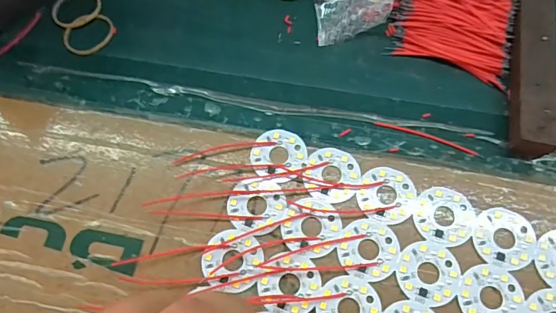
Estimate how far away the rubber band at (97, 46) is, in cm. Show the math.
Opposite edges: (65, 47), (114, 26)
True size ≈ 3.4 cm
Apparent size = √((114 − 65)² + (47 − 26)²) = 53 px
Focal length ≈ 430 px
Depth = focal length × true size / apparent size = 430 × 3.4 / 53 = 27.6 cm
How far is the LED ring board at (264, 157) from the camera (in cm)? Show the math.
Opposite edges: (249, 156), (308, 156)
True size ≈ 3.2 cm
Apparent size = 308 − 249 = 59 px
Depth = focal length × true size / apparent size = 430 × 3.2 / 59 = 23.3 cm
